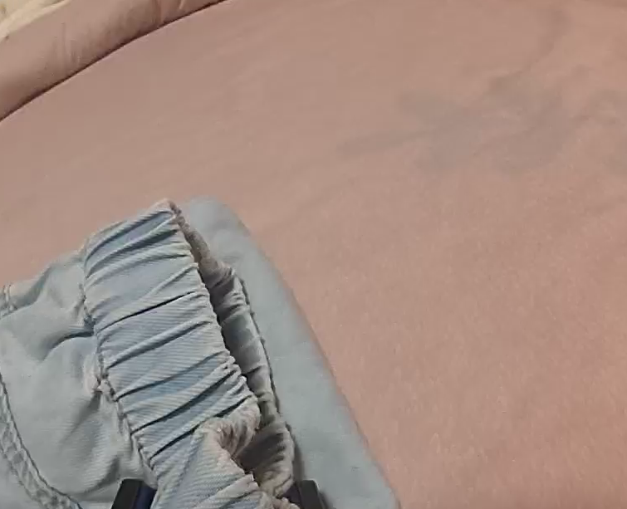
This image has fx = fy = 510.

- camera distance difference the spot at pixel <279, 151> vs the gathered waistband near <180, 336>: 13.1 cm
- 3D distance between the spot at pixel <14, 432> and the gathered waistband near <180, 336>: 5.4 cm
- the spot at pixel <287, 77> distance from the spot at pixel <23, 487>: 27.8 cm
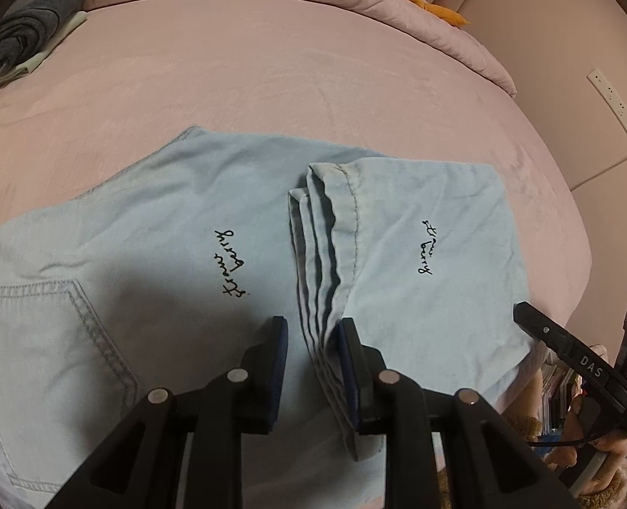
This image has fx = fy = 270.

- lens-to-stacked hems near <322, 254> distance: 12.4 cm
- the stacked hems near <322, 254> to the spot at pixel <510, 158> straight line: 39.4 cm
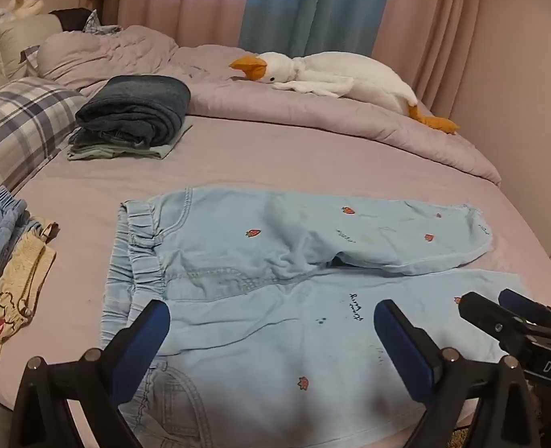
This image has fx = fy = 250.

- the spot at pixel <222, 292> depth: 24.0 cm
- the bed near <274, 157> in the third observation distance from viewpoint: 48.7 cm
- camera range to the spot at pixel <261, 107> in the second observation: 16.8 cm
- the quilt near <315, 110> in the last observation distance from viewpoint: 61.7 cm
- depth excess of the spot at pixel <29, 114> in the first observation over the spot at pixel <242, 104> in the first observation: 18.5 cm
